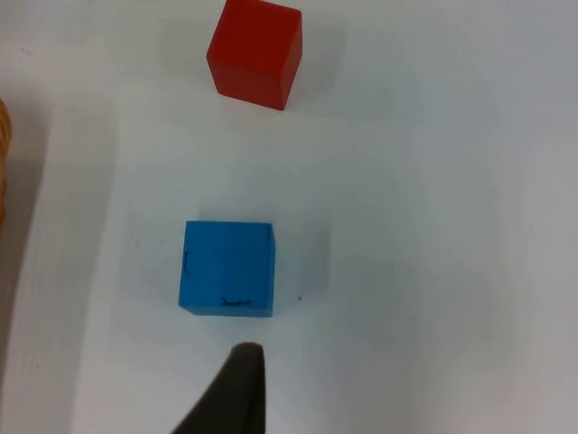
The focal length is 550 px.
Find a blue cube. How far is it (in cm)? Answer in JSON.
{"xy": [228, 268], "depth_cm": 30.4}
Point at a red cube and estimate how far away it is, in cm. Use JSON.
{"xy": [255, 53], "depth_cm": 34.3}
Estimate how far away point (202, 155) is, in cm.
37.8
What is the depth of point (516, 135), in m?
0.376
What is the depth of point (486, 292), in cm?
34.7
